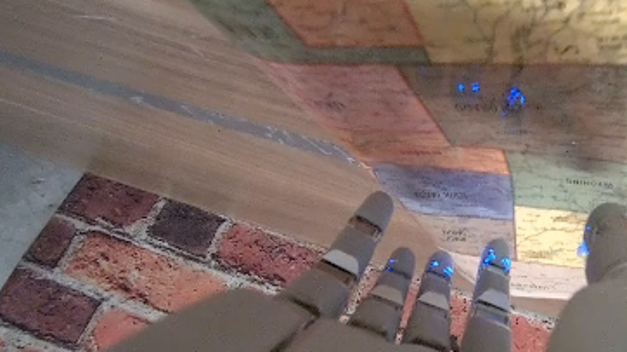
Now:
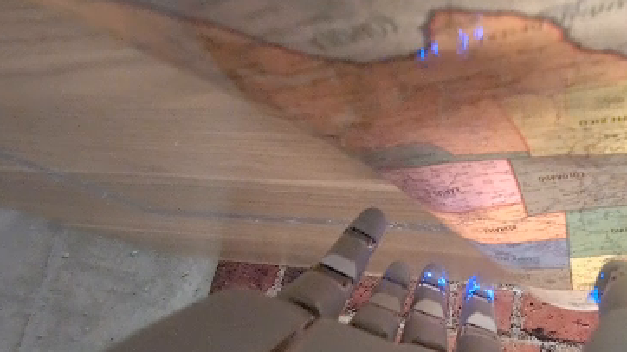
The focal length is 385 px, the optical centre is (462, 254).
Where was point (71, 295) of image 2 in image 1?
out of view
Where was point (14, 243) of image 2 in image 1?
out of view
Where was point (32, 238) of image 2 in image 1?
out of view
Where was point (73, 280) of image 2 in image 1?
out of view
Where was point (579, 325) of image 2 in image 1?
out of view
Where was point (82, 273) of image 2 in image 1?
out of view
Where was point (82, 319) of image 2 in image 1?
out of view
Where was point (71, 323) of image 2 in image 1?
out of view
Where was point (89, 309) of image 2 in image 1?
out of view
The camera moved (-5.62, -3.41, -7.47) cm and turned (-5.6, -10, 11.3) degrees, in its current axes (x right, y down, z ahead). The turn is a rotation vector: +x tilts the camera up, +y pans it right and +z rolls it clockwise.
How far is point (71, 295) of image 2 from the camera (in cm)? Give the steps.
In image 1: out of view, so can't triangulate
Depth by eye ~ 49.8 cm
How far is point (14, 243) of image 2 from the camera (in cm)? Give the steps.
In image 1: out of view, so can't triangulate
Depth by eye ~ 44.4 cm
